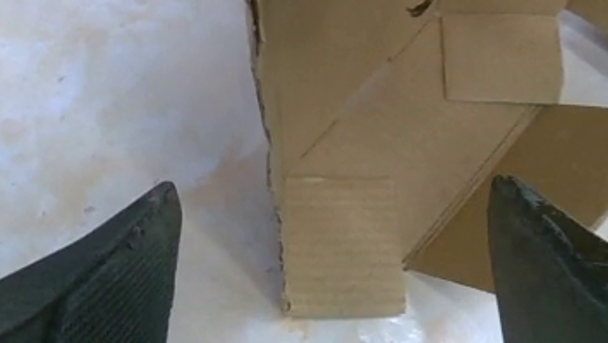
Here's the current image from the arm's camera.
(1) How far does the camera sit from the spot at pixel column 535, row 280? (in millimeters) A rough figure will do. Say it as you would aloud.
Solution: One hundred sixteen millimetres
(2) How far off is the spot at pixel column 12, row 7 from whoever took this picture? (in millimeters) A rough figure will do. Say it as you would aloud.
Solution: Two hundred sixty-five millimetres
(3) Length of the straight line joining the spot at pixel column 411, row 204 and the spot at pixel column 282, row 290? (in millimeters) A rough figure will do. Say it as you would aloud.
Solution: Fifty-three millimetres
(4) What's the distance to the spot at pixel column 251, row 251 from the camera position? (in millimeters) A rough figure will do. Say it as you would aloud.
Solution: Two hundred forty-three millimetres
